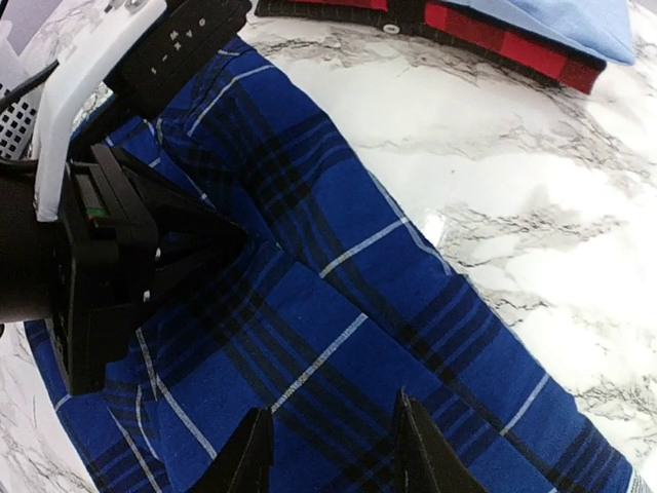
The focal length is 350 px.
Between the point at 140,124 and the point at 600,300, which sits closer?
the point at 600,300

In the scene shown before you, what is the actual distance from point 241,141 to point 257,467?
16.4 centimetres

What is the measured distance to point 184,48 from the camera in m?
0.086

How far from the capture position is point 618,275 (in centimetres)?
15.6

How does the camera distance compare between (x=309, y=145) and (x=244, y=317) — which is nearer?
(x=244, y=317)

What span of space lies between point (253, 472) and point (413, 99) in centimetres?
21.2

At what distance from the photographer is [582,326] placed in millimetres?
155

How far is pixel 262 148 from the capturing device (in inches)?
7.33

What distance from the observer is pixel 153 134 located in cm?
21.9

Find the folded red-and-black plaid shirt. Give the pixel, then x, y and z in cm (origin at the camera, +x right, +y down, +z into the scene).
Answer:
(481, 35), at (9.6, -12.3, 17.0)

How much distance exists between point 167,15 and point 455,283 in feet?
0.508

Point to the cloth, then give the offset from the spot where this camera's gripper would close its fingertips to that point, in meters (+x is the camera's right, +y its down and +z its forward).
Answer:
[338, 307], offset (0.007, -0.024, 0.057)

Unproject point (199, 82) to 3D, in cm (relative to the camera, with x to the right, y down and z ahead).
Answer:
(-7.6, -10.1, 19.8)

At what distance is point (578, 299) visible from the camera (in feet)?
0.521

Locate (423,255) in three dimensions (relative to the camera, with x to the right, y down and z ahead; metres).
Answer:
(0.050, 0.006, 0.165)

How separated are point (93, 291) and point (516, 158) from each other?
0.215 metres

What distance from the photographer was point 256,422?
3.17 inches

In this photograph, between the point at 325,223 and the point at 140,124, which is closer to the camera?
the point at 325,223

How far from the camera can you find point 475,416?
0.130 m
